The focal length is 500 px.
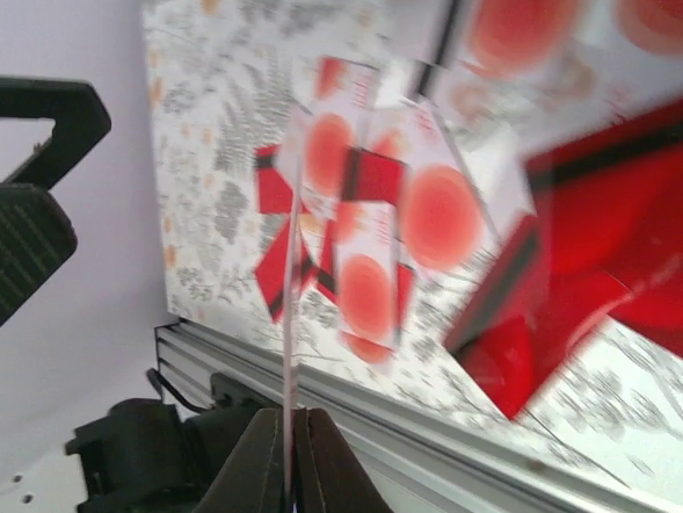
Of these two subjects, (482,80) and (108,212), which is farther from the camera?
(108,212)

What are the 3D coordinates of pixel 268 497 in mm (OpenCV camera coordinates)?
(-9, 31, 63)

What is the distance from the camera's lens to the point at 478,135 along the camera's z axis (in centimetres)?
23.8

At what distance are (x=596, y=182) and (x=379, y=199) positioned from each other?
11.9cm

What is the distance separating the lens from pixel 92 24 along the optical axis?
1.998 feet

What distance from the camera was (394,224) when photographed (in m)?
0.28

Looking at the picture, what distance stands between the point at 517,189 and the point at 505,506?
0.15m

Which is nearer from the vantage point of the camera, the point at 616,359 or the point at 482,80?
the point at 616,359

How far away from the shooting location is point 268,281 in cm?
41.0

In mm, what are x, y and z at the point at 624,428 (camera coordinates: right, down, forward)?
(107, 66, 201)

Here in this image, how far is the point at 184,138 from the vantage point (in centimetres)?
52.8

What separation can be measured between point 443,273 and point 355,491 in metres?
0.21

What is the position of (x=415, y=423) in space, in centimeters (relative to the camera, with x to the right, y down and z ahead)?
(4.2, 9.5, 29.0)

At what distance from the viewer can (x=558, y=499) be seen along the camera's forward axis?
22.6cm

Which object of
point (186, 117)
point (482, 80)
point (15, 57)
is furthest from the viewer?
point (15, 57)

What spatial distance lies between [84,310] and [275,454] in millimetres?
638

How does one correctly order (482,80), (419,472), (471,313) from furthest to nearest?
(419,472), (471,313), (482,80)

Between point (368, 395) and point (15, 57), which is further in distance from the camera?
point (15, 57)

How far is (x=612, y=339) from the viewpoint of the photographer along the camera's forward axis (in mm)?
201

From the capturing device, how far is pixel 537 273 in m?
0.22

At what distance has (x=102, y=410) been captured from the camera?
25.08 inches

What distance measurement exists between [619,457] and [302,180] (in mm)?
242

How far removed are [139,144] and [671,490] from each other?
650 millimetres
